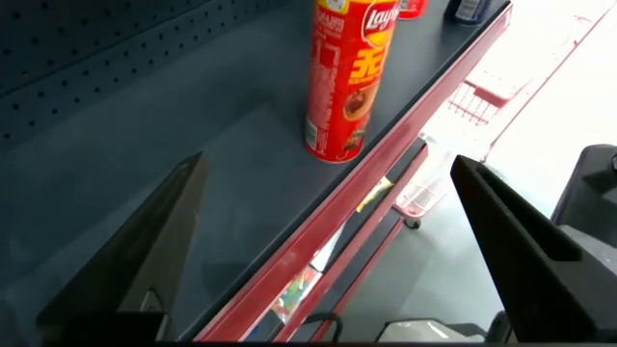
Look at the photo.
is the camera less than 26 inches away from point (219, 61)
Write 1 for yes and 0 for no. 1
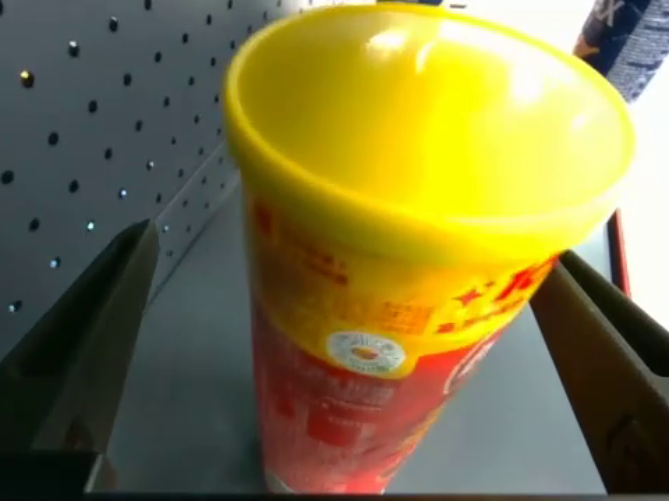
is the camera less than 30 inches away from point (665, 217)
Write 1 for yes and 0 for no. 1
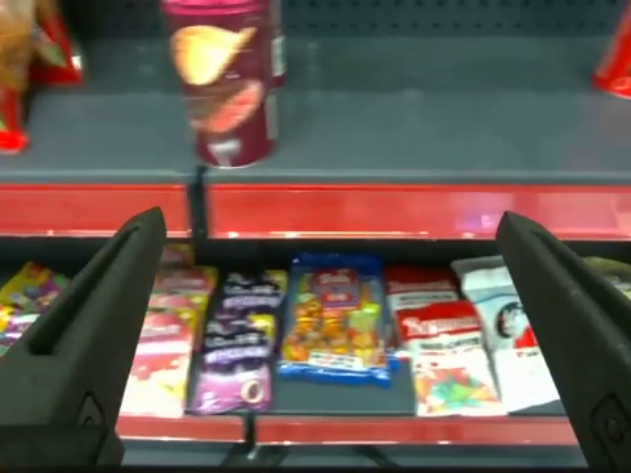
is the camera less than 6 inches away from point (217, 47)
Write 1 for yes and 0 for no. 0
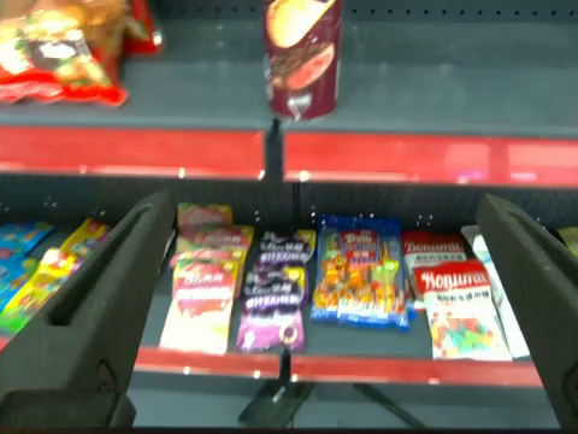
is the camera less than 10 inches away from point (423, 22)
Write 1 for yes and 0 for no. 0
